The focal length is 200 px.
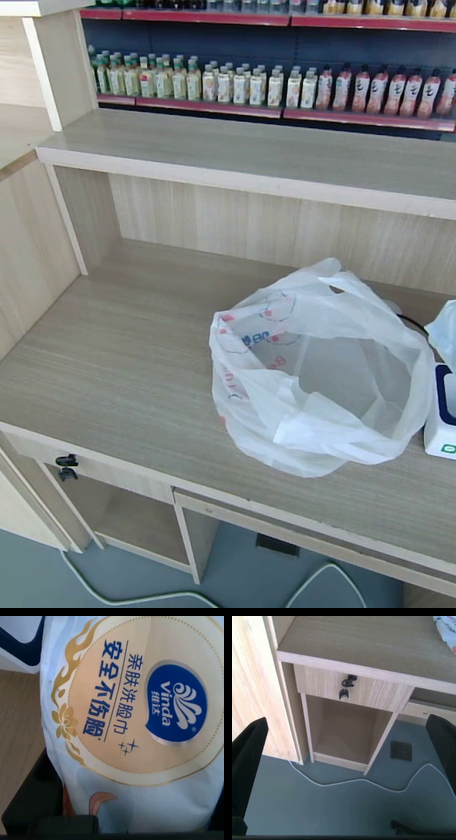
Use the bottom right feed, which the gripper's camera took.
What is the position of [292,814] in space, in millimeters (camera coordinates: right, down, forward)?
(-236, 403, 923)

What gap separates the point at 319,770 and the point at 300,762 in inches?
4.36

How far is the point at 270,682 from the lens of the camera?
1.717 ft

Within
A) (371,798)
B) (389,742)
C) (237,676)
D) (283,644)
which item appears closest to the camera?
(283,644)

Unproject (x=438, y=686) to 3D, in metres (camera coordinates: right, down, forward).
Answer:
(0.199, -0.086, 0.449)

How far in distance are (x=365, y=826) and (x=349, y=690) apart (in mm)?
680

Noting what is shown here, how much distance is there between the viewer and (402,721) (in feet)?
4.124

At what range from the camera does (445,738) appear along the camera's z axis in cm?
11.6

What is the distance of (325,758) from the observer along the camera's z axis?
995 mm

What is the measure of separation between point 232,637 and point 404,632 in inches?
15.76

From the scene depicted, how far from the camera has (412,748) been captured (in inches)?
45.80

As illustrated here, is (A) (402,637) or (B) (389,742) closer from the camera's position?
(A) (402,637)

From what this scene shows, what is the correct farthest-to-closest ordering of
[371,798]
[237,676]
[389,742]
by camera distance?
[389,742]
[371,798]
[237,676]

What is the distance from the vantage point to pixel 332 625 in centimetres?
51.1

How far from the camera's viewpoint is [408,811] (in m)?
0.981

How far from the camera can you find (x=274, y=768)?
1.031 meters

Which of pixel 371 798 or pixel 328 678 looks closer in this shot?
pixel 328 678

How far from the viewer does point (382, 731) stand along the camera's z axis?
0.720 m

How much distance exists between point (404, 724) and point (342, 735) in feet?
1.450

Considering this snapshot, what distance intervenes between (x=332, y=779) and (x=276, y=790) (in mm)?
281

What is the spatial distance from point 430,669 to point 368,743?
0.581m

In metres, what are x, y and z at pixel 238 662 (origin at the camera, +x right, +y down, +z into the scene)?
(-0.257, -0.158, 0.484)

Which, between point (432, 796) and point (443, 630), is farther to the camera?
point (432, 796)
